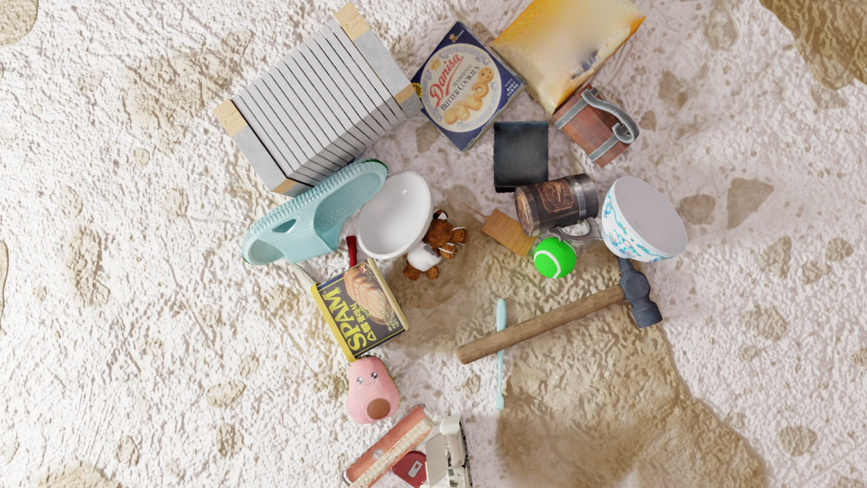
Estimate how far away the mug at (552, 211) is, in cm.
95.7
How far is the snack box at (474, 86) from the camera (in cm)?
97.5
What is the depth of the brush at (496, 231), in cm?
100.7
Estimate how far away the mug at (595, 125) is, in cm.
94.9
